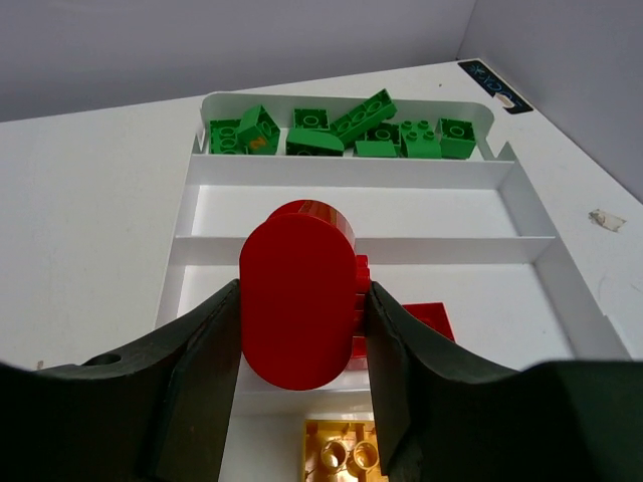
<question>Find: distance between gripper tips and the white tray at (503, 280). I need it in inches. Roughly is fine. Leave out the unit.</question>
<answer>8</answer>
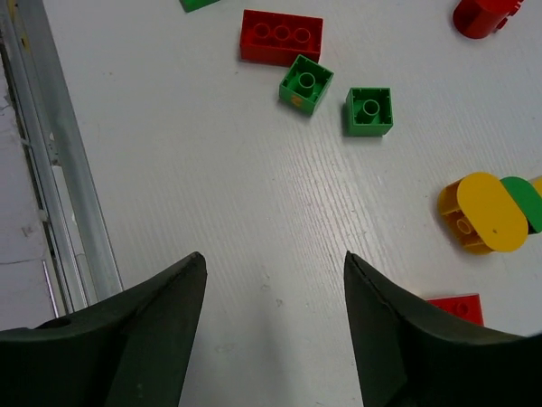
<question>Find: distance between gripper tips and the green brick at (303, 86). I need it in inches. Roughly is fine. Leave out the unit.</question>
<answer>7</answer>
